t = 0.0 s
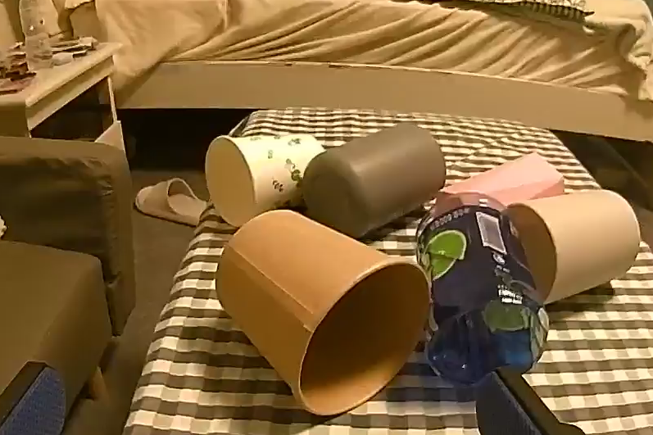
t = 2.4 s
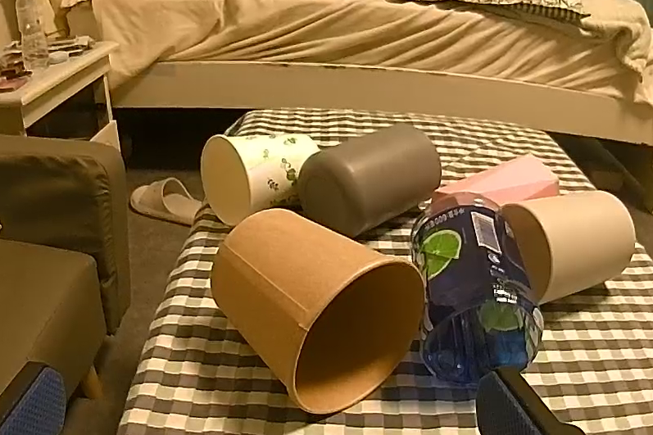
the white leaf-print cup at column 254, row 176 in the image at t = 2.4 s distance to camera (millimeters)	362
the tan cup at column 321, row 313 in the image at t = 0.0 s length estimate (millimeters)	115
